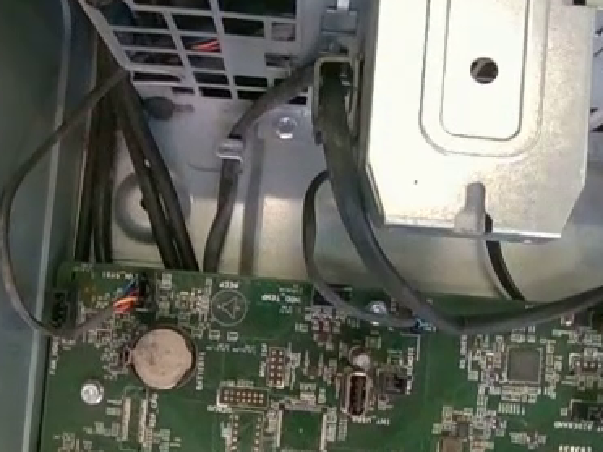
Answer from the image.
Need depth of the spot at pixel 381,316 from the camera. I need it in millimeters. Its depth is about 217mm.
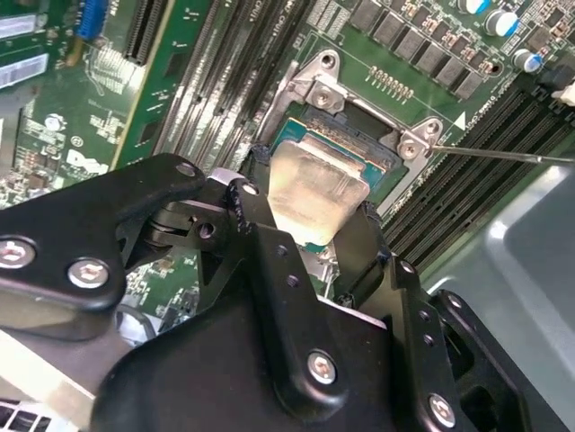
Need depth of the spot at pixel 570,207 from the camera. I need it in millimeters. Its depth is about 159mm.
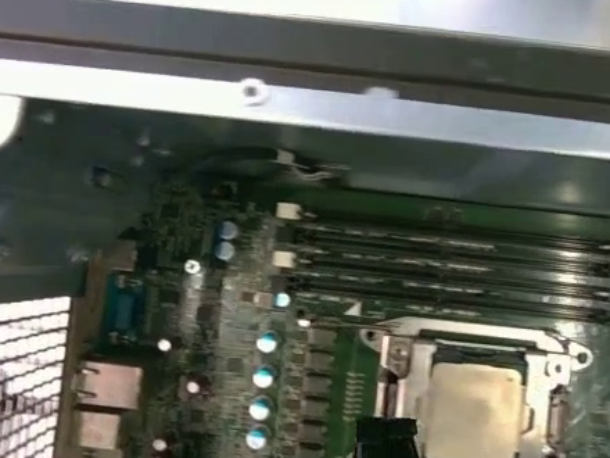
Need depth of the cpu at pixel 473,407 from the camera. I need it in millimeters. Its depth is about 229mm.
